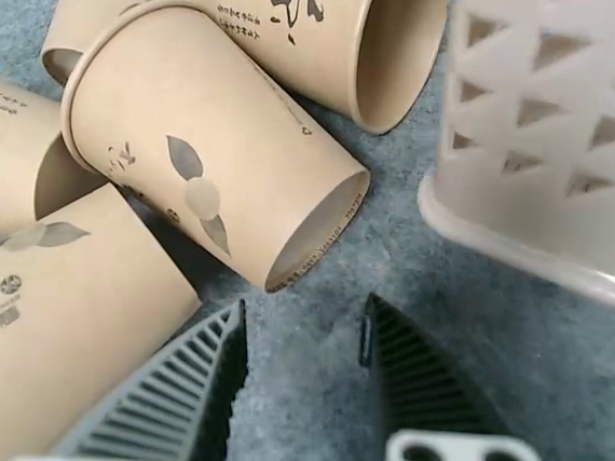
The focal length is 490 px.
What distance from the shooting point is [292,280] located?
0.174 meters

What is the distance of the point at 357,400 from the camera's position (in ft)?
0.523

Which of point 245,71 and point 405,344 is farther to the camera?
point 245,71

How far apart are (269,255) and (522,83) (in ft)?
0.256

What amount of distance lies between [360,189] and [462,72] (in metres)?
0.060

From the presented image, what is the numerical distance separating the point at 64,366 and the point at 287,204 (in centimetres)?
7.3

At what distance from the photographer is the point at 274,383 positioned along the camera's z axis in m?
0.165

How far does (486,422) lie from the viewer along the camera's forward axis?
0.272ft

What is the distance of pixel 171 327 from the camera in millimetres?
147

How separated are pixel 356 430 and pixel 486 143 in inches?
3.77

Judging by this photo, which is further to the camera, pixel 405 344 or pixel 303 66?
pixel 303 66

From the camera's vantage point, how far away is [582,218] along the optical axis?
12.3cm

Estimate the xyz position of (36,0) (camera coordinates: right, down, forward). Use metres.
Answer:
(-0.146, -0.124, 0.260)

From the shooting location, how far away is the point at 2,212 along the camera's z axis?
157mm

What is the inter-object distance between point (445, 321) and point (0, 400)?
0.426 ft

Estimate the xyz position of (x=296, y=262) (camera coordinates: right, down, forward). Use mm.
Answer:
(-4, 11, 168)

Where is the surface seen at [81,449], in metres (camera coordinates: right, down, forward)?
(-0.036, 0.035, 0.079)

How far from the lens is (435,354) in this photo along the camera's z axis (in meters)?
0.103

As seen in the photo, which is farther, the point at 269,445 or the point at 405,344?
the point at 269,445

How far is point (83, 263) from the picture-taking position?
0.131m

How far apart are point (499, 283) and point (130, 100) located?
0.132 metres
